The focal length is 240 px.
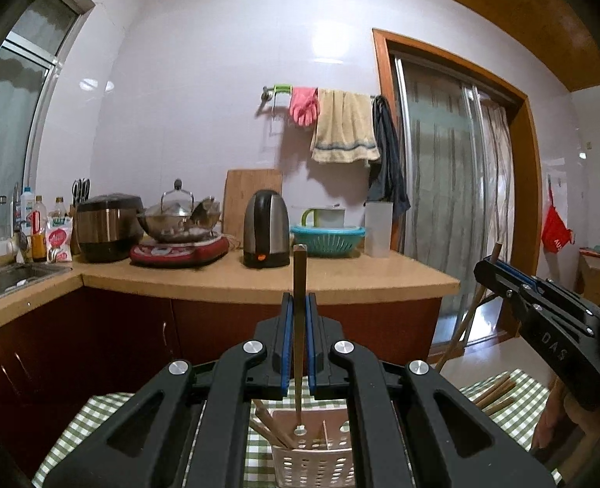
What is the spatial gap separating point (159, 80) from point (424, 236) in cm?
189.5

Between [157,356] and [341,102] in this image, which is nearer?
[157,356]

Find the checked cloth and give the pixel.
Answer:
[82,426]

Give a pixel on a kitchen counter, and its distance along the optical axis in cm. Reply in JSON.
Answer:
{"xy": [261, 280], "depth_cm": 58.6}

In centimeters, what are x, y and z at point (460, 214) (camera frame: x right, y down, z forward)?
(112.8, -20.4, 139.8)

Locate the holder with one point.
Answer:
[313, 461]

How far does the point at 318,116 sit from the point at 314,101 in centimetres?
7.3

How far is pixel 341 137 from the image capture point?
0.97 meters

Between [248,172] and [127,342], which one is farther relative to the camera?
[248,172]

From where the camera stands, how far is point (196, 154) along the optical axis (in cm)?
103.0

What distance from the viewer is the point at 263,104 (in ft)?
3.33

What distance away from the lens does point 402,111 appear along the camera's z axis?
1.13m

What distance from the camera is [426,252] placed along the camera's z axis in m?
1.43

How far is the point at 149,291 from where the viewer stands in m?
0.52

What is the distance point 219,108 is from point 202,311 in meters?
0.97

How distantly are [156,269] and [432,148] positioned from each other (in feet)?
5.48

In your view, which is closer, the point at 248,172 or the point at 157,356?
the point at 157,356

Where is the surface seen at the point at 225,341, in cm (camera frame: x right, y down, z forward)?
(-19.3, 25.3, 56.2)

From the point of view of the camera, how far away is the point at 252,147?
3.424 feet

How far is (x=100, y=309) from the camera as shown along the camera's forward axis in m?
0.53
